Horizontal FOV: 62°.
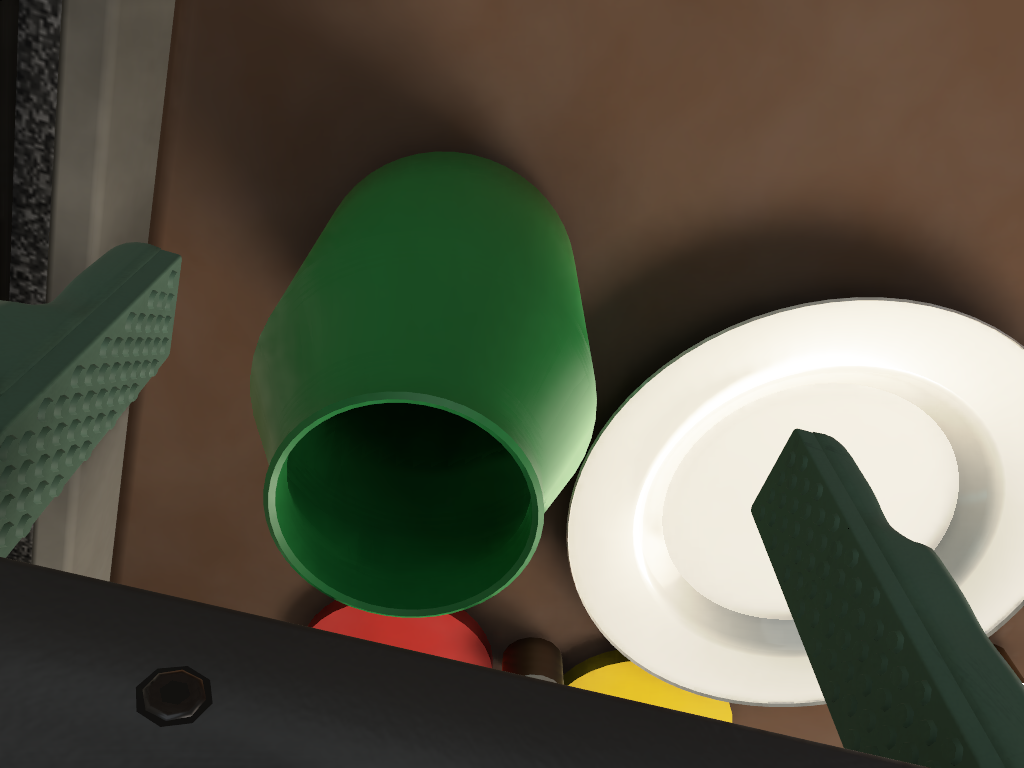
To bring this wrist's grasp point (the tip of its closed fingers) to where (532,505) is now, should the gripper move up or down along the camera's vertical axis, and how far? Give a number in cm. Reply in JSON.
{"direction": "down", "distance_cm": 2.5}

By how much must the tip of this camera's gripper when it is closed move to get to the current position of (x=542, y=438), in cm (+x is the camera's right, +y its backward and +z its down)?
(1.1, -3.6, 1.1)

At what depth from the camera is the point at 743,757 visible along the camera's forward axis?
66 mm

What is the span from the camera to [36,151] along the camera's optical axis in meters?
1.06

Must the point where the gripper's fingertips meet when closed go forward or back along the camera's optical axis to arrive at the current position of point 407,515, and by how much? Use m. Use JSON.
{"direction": "forward", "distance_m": 0.096}

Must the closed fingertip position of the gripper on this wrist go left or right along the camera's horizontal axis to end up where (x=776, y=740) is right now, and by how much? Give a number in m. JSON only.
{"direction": "right", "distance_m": 0.026}

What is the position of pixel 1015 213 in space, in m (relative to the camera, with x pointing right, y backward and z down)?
(0.174, -0.293, -0.059)

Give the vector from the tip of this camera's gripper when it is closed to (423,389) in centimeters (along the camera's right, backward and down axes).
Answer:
(-1.3, -1.6, 0.0)

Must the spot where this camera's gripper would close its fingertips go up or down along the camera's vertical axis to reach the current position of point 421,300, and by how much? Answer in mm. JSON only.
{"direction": "up", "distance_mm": 20}

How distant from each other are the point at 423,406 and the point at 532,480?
133mm

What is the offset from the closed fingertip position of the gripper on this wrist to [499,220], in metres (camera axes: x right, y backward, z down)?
(0.001, -0.076, -0.045)

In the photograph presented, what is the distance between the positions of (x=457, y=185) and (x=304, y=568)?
11.7 centimetres

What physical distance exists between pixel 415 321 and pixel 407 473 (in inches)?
3.68

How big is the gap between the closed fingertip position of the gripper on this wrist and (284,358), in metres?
0.06

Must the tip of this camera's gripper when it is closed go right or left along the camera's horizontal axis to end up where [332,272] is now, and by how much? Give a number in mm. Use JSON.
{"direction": "left", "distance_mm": 38}

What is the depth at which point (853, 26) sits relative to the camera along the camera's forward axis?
0.868ft

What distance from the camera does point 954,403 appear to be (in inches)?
12.33

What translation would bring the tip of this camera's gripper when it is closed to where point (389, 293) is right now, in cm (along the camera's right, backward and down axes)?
(-2.3, -3.7, -2.2)

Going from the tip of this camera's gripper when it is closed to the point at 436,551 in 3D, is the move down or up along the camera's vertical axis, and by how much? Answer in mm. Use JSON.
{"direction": "down", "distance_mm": 43}

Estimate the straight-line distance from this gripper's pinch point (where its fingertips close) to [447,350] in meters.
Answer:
0.03
